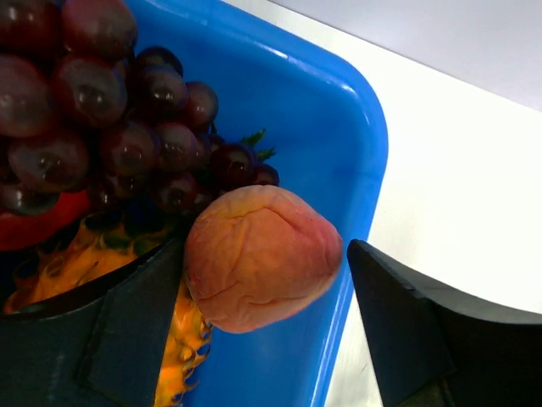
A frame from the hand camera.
Of point [410, 359] and point [281, 322], the camera is closer to point [410, 359].
Measured from the camera, point [221, 192] is 0.156 m away.
The picture puts point [449, 377] at a depth of 0.070 m.
Relative to the camera, point [120, 156] sits at a depth of 0.104 m.
The depth at point [43, 64] is 0.097 m.
Measured from the camera, point [310, 264] is 0.133 m away.
